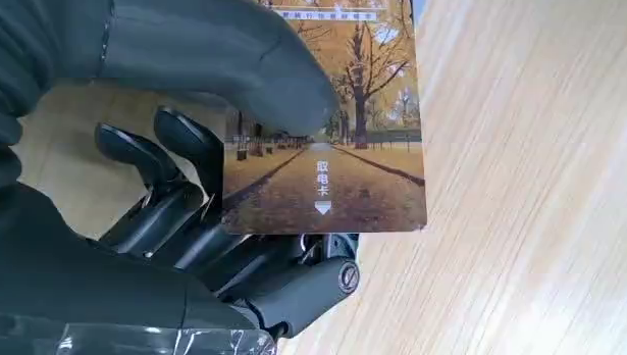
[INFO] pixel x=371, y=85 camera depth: 12.3 centimetres
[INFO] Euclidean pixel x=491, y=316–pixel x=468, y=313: 2.0 centimetres
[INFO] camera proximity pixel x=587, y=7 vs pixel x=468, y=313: pixel x=587, y=7
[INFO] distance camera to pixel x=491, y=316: 24.2 centimetres
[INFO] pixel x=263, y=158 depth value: 11.8 centimetres
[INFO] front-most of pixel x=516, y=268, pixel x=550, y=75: pixel x=550, y=75
